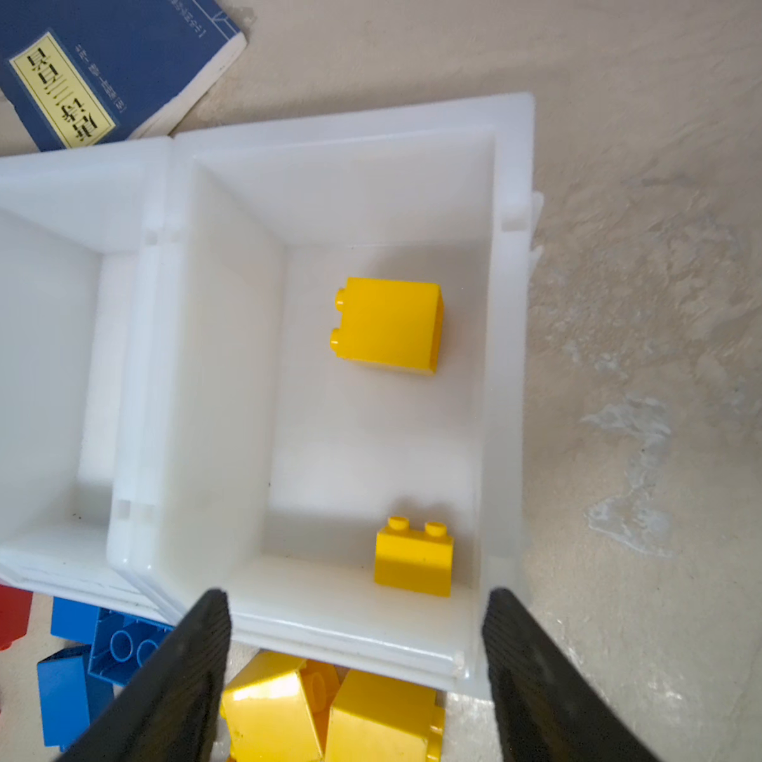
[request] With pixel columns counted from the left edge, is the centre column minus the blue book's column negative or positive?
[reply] Positive
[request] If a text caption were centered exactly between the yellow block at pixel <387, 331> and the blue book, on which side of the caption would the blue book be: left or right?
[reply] Left
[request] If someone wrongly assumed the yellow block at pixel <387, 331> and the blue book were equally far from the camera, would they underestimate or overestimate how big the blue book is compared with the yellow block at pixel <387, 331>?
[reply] Underestimate
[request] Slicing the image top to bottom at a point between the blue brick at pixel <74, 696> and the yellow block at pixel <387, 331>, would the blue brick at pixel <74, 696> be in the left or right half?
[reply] Left
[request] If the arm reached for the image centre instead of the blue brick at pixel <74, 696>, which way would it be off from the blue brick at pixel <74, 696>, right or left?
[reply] Right
